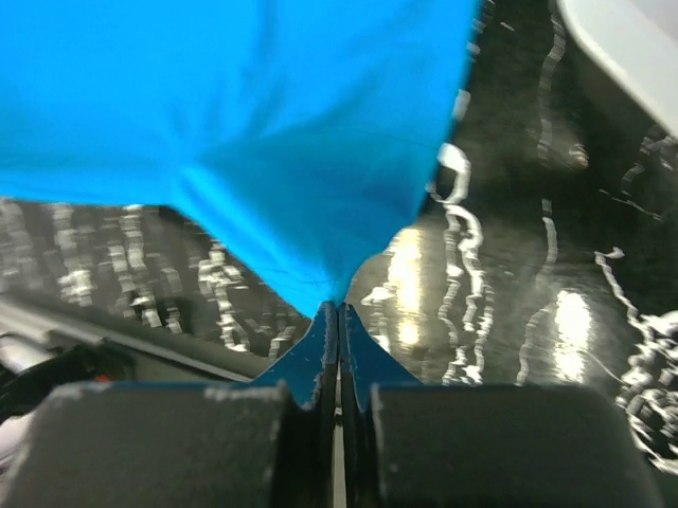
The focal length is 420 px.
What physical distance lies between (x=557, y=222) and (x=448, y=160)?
2.76 inches

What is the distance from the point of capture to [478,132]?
23.4cm

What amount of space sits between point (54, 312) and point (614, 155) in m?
0.658

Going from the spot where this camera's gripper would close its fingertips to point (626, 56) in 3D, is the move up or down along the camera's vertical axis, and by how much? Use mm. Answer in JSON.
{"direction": "up", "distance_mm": 74}

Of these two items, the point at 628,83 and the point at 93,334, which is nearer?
the point at 628,83

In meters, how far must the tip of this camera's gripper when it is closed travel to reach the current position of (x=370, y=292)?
0.149

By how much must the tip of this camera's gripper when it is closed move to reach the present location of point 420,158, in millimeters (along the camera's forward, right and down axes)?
(88, 46, -77)

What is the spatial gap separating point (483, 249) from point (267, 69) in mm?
176

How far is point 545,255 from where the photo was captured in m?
0.232

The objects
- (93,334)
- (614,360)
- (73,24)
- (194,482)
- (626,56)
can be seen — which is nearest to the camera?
(194,482)

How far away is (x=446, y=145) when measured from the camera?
0.803 ft

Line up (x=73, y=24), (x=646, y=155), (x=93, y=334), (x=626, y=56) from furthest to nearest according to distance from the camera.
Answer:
(x=93, y=334) → (x=73, y=24) → (x=646, y=155) → (x=626, y=56)

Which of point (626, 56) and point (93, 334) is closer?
point (626, 56)

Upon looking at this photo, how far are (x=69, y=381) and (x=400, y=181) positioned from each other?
0.479 m

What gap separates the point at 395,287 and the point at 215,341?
0.205 metres

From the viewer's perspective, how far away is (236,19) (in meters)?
0.267

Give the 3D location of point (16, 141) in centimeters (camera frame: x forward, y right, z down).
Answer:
(33.0, -26.3, -9.4)

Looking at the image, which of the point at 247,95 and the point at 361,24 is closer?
the point at 361,24

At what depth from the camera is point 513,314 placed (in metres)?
0.249

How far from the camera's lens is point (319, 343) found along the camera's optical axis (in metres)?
0.105

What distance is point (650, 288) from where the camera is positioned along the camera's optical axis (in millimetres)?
210

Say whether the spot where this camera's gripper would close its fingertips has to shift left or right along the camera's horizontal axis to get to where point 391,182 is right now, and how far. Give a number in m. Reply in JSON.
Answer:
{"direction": "right", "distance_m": 0.029}

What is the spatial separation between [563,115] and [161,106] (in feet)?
0.857

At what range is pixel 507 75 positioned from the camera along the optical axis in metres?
0.219

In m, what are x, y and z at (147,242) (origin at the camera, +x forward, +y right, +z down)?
(0.417, -0.197, -0.016)

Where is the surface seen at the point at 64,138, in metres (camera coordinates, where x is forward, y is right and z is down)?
(0.322, -0.219, -0.095)

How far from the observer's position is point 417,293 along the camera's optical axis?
0.912 feet
